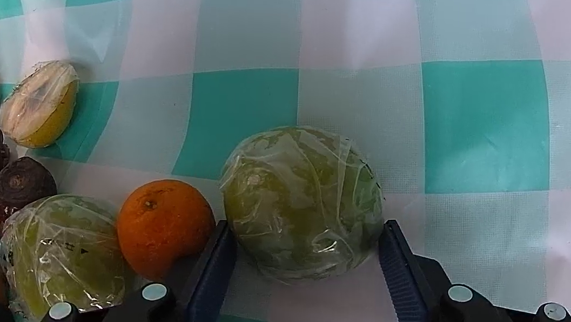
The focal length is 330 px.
### Would you mind estimating how wide the wrapped green fruit is in centimetres? Leave out the unit.
5.1

### the depth at the wrapped green fruit in centimetres? Leave out the unit.
9.7

### How far away does the orange sit from the point where this was shot in centimetres? Leave out the unit.
10.2

